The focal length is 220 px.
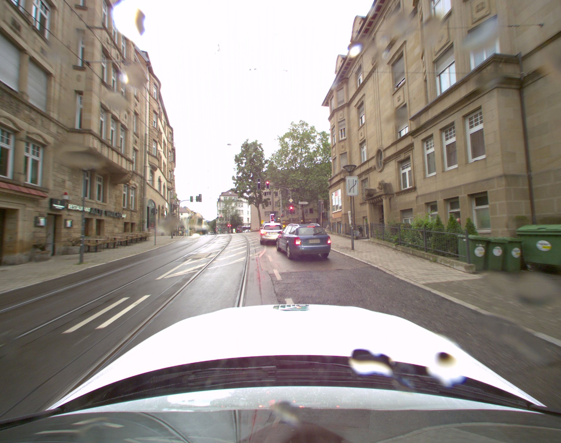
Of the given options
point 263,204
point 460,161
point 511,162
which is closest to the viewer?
point 511,162

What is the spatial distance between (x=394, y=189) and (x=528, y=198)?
7684mm

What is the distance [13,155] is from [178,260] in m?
8.00

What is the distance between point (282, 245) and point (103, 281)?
6.47m

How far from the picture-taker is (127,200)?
19646 millimetres

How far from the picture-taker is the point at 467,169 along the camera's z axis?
27.8 feet

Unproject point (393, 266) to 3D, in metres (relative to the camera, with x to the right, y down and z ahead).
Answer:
(3.65, 1.44, 7.04)

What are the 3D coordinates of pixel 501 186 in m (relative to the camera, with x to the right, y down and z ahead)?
(7.51, -1.16, 7.23)

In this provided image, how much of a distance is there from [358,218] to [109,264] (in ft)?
58.1

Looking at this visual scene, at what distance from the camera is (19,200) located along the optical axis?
31.1 feet

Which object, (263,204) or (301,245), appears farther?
(263,204)

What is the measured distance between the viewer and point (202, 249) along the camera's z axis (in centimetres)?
1351

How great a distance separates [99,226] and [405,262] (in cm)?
1862

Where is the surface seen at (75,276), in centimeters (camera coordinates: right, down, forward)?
(-680, 179, 763)

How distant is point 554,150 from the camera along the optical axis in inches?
262

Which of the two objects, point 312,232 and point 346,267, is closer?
point 346,267

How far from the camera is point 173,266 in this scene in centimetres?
845

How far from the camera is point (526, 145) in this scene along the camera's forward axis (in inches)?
288

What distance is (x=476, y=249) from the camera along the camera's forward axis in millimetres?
6430

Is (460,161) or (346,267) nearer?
(346,267)

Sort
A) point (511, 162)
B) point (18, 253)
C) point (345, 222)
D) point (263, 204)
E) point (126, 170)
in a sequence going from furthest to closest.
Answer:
point (263, 204)
point (345, 222)
point (126, 170)
point (18, 253)
point (511, 162)

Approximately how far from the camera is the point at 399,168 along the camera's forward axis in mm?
14241

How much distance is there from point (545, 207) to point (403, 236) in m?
4.68
